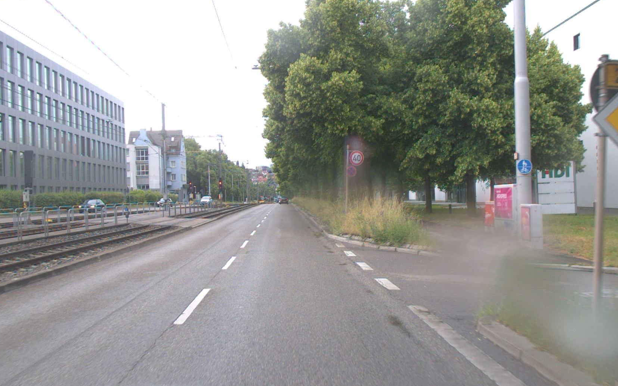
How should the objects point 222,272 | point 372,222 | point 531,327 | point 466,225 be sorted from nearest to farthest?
point 531,327 → point 222,272 → point 372,222 → point 466,225

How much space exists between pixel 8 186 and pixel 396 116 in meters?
48.2

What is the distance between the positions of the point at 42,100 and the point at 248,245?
6172cm

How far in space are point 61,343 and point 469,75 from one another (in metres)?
25.7

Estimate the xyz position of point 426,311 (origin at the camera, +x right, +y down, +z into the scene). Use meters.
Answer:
(1.64, 1.57, 8.40)

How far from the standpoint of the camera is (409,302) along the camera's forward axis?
356 inches

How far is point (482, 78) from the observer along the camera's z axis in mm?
28065

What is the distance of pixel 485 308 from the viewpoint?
7.53 meters

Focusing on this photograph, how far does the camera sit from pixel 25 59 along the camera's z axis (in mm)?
67045

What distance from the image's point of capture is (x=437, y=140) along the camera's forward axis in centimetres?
2892

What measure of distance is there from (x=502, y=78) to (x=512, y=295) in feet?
79.7

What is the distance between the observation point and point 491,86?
94.7 feet

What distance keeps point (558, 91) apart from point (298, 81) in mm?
13245

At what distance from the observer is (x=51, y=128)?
7453 cm

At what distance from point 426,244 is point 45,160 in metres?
65.2

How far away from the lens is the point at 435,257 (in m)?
16.1

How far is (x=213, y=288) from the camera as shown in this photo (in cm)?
1025

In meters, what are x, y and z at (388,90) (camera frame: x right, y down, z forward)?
(4.15, -5.09, 31.49)

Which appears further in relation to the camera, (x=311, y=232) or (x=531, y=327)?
(x=311, y=232)

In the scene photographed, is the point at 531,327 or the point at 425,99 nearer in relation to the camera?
the point at 531,327

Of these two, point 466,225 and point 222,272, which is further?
point 466,225

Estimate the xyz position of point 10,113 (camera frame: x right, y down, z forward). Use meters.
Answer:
(-31.42, -8.05, 62.98)

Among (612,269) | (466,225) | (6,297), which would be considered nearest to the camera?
(6,297)
